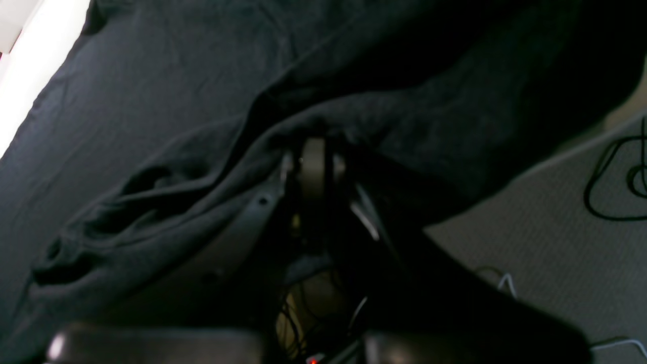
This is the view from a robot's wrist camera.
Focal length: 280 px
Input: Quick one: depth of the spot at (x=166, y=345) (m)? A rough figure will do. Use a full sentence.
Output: Measured from the camera, the spot at (x=166, y=345) is 0.04 m away.
